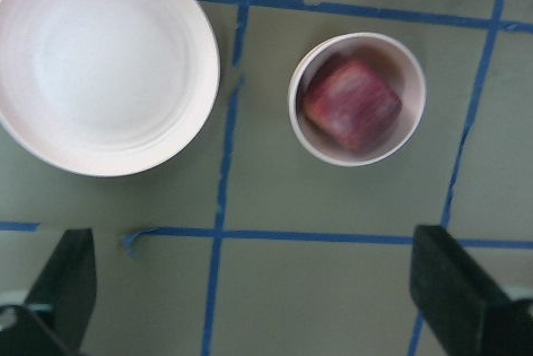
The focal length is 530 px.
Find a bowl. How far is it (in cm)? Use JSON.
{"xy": [386, 54], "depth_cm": 46.8}
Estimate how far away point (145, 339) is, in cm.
56.2
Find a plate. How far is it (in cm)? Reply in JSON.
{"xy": [99, 58], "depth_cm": 46.5}
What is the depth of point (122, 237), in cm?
52.3
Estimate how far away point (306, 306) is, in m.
0.572
